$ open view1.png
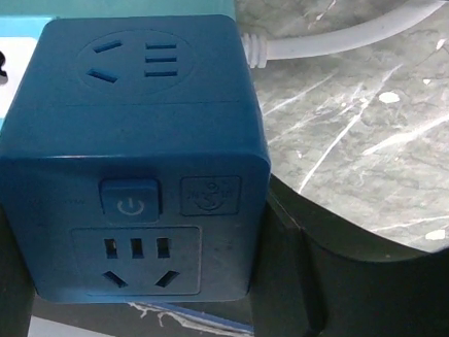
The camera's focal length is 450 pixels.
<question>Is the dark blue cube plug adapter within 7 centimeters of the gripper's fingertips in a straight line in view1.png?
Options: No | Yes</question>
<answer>Yes</answer>
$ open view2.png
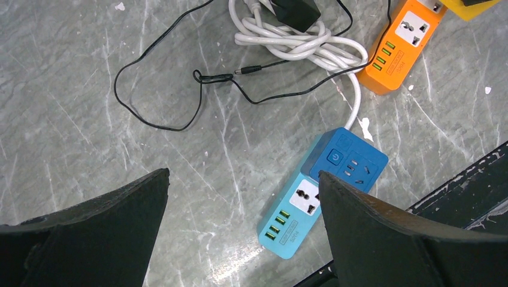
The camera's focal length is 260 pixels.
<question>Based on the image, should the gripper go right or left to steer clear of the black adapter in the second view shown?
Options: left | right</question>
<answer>left</answer>
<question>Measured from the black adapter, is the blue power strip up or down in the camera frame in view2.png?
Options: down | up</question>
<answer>down</answer>
